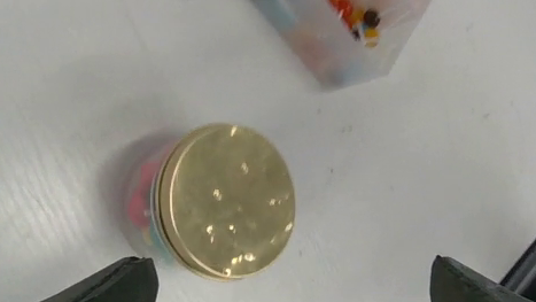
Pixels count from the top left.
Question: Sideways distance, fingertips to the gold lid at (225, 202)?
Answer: left: 35 mm

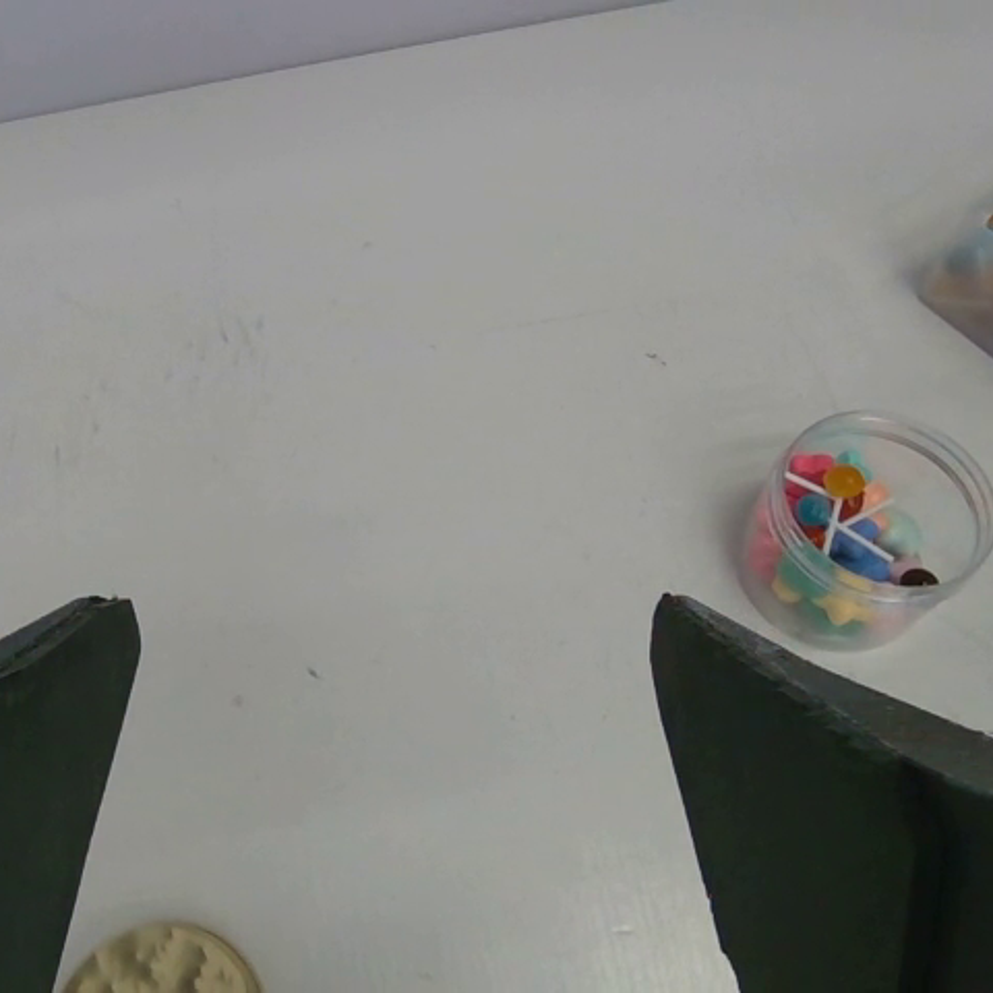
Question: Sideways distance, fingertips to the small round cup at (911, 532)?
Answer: right: 214 mm

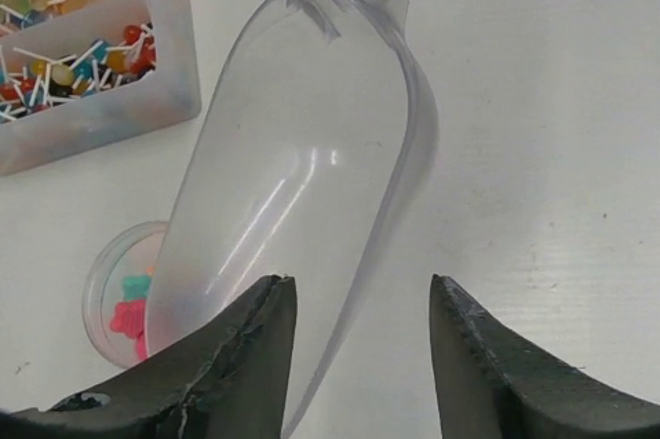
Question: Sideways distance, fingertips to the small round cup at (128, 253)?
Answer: left: 158 mm

